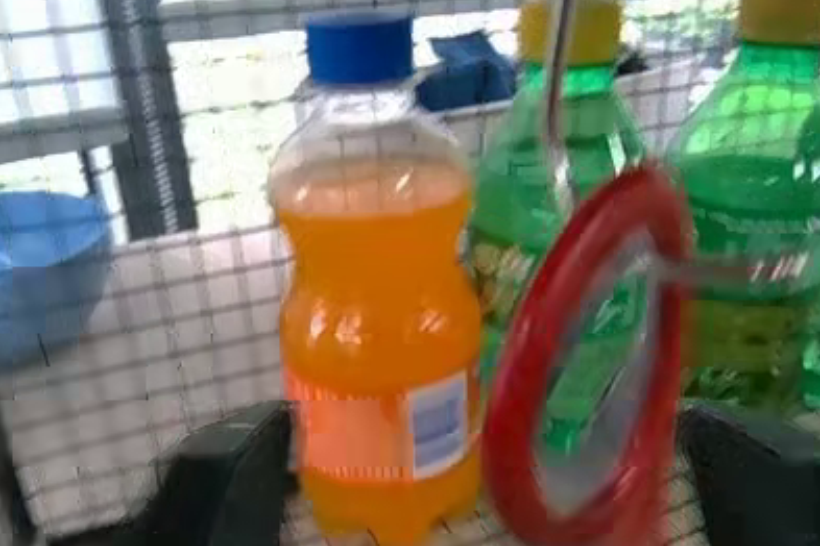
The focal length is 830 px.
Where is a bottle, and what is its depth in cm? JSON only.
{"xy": [368, 180], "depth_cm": 21.9}
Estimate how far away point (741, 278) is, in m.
0.300
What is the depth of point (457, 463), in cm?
27.5
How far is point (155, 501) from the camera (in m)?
0.074
